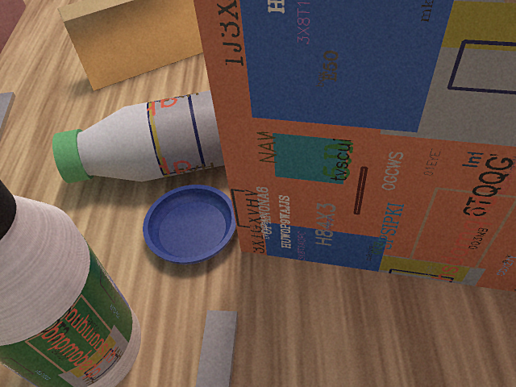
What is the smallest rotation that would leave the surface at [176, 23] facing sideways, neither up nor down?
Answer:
0°.
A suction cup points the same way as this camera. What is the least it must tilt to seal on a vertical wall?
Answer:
51°.
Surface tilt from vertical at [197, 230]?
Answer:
90°.
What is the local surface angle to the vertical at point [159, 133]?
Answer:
51°.
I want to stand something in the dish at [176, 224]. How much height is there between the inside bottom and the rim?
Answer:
0.007m.
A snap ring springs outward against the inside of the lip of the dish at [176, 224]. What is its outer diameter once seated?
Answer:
0.046m.
